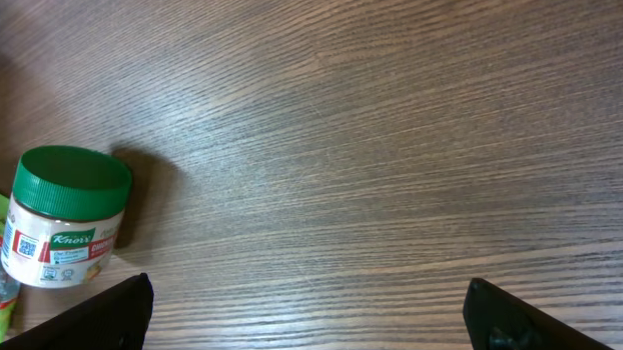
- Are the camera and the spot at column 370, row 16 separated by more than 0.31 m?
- Nope.
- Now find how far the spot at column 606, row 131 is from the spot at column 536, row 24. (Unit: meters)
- Approximately 0.059 m.
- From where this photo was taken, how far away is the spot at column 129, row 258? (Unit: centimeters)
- Approximately 26.6 cm.
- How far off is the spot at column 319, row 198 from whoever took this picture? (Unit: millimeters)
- Approximately 201 mm.
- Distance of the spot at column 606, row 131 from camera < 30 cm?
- Yep.
